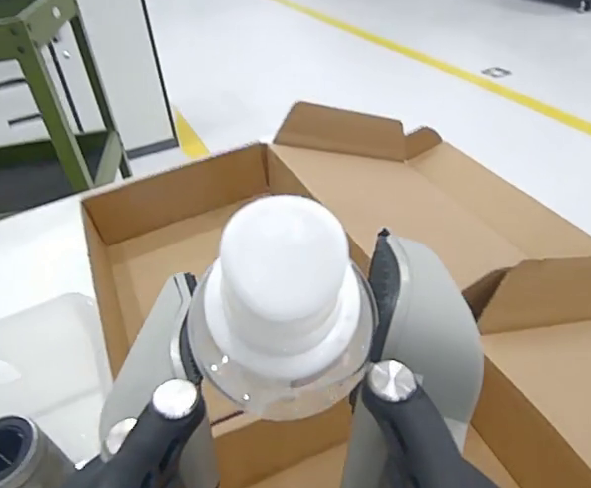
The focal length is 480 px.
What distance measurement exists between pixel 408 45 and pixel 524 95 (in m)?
0.926

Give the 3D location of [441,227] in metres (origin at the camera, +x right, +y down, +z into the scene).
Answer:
(0.142, -0.017, 0.477)

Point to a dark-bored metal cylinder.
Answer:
[2,462]

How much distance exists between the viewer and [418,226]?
1.510 ft

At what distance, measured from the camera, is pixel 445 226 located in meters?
0.486

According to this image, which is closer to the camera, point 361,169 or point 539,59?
point 361,169

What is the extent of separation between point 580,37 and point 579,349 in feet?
10.428

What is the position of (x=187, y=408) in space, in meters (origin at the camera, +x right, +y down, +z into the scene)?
(-0.020, 0.030, 0.084)

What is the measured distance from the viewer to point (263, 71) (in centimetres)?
274.0

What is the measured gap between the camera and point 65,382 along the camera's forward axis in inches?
14.87

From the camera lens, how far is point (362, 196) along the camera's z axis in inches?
19.17

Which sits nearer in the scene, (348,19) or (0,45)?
(0,45)

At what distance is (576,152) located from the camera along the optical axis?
176.3cm

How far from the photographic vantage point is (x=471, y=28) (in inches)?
121.52

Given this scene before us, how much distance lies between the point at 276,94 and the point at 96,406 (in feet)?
7.450

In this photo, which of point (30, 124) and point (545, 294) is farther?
point (30, 124)

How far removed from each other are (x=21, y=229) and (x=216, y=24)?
3388 millimetres

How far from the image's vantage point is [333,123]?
58.4 centimetres
